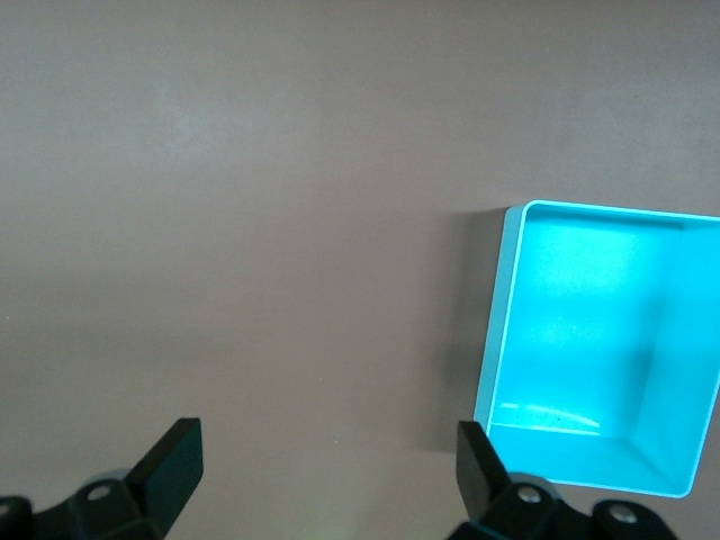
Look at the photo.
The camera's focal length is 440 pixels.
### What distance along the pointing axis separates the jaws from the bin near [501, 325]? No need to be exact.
0.33 m

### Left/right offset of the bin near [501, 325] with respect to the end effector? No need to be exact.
0.17 m right

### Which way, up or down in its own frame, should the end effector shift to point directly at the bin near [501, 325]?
down

